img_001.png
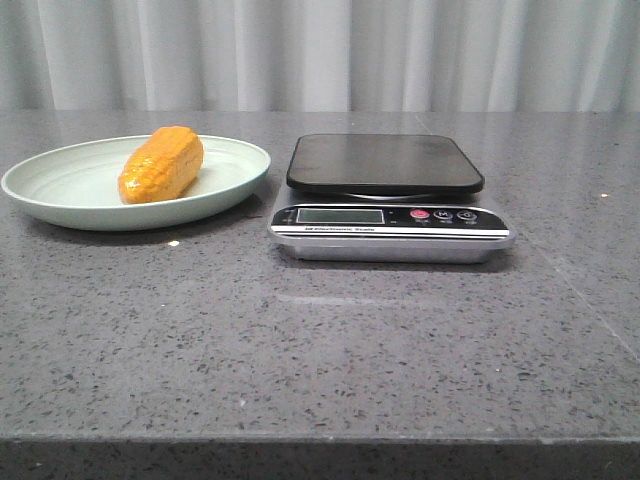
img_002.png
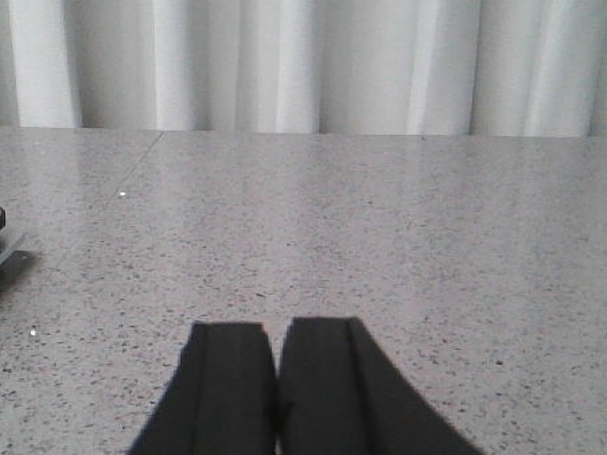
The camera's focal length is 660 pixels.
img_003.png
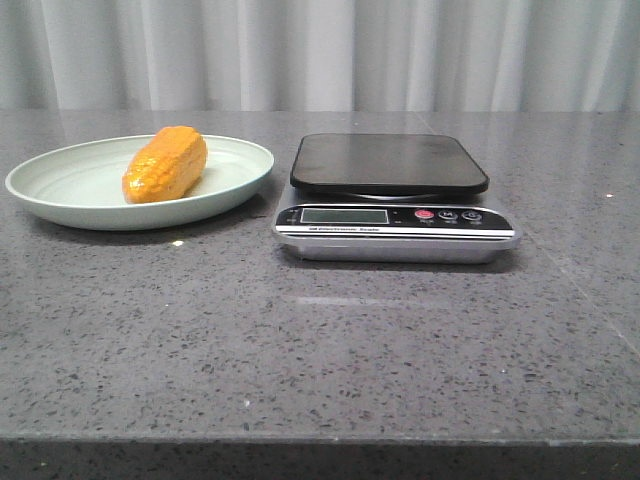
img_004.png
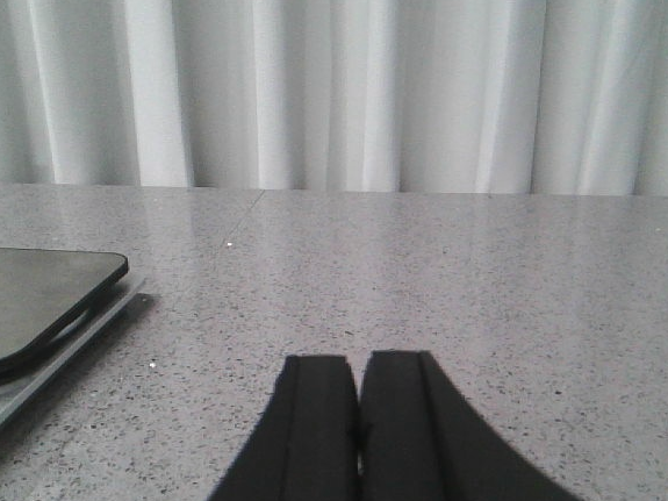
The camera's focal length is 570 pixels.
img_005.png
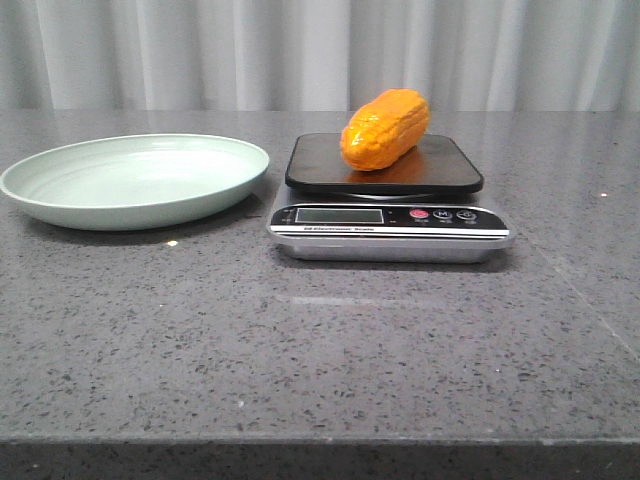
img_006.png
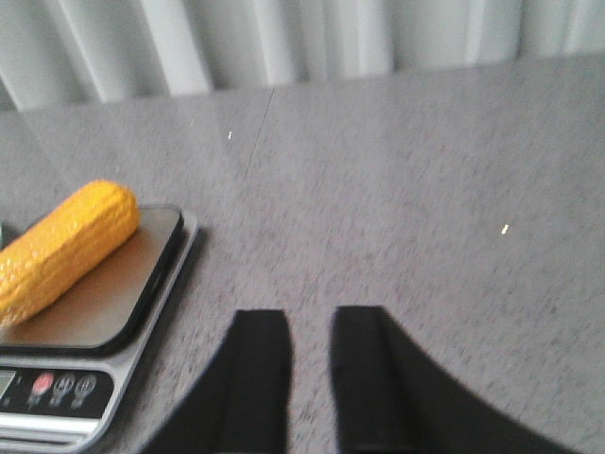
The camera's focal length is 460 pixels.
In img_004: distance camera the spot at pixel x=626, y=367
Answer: ~33.8 cm
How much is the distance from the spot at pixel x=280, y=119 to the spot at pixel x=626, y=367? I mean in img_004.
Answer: ~48.8 cm
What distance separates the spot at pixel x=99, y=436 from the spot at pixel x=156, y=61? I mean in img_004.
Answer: ~51.7 cm
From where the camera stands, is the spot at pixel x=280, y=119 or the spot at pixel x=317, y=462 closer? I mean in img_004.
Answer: The spot at pixel x=317, y=462
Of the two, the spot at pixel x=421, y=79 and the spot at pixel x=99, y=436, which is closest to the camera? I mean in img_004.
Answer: The spot at pixel x=99, y=436
